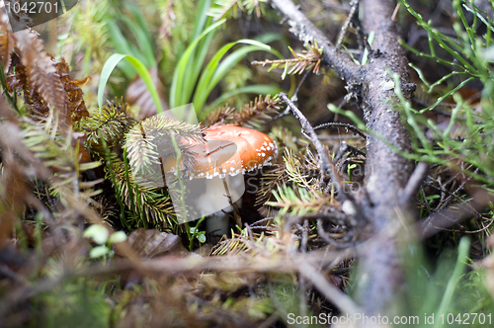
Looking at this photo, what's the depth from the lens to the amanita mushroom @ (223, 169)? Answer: It's roughly 26.8 centimeters from the lens.
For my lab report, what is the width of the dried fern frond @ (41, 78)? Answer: Close to 3.7 centimeters.
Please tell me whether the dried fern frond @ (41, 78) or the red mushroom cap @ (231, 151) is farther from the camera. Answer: The red mushroom cap is farther.
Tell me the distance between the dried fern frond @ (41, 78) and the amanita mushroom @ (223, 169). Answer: My estimate is 13.5 centimeters.
